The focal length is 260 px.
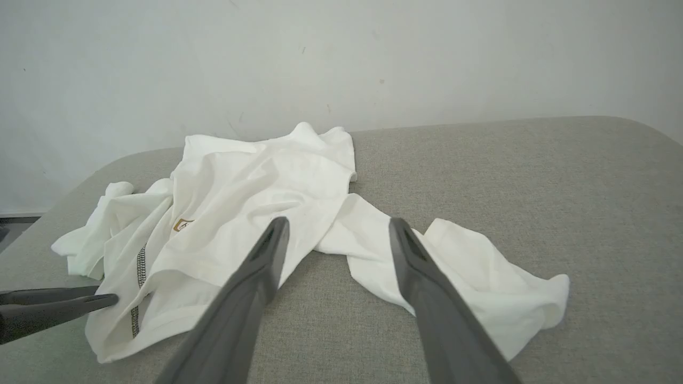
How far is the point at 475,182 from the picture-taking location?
31.7cm

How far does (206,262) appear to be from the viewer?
273mm

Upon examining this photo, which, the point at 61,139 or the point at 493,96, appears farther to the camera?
the point at 61,139

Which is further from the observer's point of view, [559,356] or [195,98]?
[195,98]

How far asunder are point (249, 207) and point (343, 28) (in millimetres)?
389

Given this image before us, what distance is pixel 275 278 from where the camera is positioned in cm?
8.6

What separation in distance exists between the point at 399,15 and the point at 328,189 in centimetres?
36.9

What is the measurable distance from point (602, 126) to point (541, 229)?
29.4 centimetres

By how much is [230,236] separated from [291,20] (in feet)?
1.411

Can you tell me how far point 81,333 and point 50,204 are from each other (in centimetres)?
123.5

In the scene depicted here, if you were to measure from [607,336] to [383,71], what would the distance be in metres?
0.515

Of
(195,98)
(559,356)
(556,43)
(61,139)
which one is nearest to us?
(559,356)

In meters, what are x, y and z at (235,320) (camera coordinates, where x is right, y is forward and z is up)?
(-0.026, 0.066, -0.032)

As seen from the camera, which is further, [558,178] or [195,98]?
[195,98]

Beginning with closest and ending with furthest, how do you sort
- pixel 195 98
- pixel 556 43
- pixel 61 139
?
pixel 556 43, pixel 195 98, pixel 61 139

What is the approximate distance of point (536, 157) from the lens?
34.3 centimetres

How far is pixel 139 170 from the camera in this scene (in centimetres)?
49.7

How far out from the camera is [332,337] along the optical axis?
21.3 centimetres

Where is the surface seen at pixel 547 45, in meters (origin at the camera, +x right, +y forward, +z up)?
(0.385, 0.470, 0.270)

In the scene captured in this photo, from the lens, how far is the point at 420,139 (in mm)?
427

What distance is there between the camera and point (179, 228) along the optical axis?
0.328m

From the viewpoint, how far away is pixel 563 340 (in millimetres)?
186

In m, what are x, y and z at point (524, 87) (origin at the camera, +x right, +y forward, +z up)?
(0.378, 0.527, 0.212)
